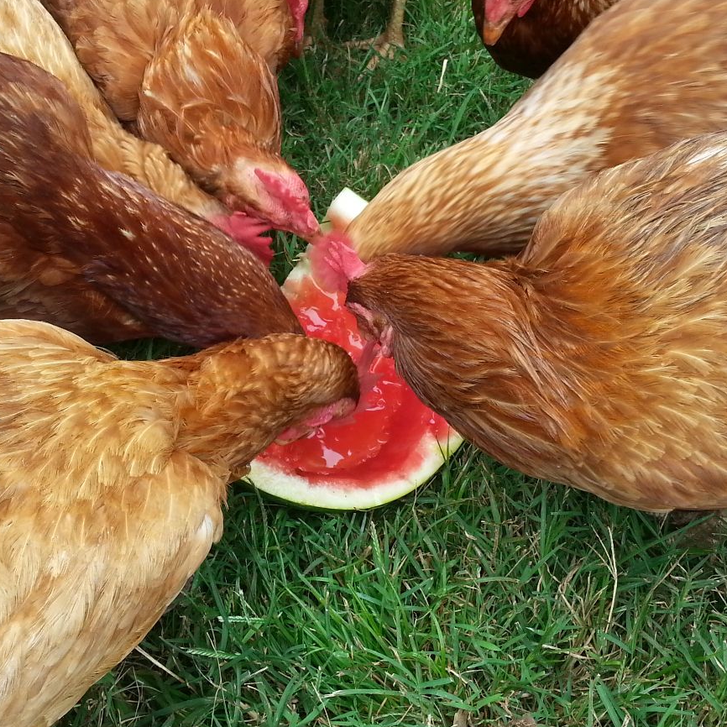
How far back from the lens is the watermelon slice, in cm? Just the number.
79.4
